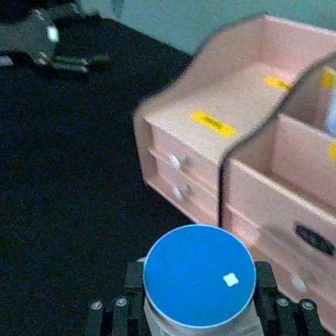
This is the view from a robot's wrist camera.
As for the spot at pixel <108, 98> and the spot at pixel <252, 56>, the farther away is the spot at pixel <108, 98>.
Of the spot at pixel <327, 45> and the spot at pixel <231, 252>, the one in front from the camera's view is the spot at pixel <231, 252>.
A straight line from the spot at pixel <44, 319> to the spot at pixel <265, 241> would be 18 cm long.
